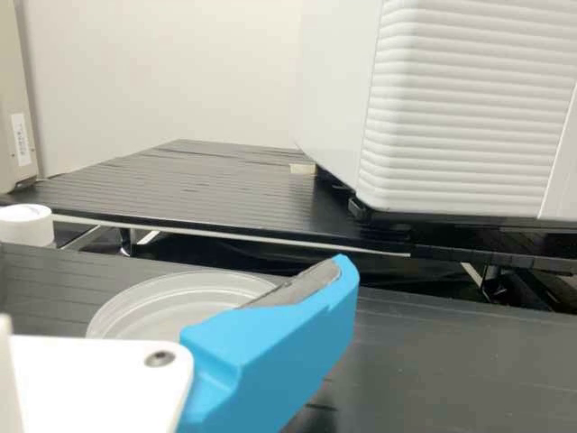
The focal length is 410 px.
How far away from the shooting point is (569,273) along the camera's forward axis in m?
0.342

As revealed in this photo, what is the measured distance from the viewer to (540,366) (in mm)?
195

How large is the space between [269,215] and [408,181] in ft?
0.523

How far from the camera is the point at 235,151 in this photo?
0.808 m

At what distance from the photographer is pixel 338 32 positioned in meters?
0.383

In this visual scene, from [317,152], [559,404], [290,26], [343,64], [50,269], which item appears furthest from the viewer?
[290,26]

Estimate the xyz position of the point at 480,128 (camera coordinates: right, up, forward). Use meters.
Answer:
(0.128, 0.058, 0.272)

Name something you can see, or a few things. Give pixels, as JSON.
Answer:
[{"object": "dish", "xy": [163, 311]}]

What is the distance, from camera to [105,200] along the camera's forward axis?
0.406 meters

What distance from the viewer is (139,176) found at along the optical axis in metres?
0.522

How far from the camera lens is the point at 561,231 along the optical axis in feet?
1.061

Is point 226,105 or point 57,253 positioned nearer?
point 57,253

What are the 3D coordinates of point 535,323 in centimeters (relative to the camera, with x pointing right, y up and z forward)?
(14.2, -6.1, 23.3)

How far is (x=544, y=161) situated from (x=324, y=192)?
26.8 centimetres

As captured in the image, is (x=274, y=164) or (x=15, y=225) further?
(x=274, y=164)

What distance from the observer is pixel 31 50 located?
0.907m

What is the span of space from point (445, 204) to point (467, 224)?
0.150 ft

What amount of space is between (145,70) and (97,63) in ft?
0.357
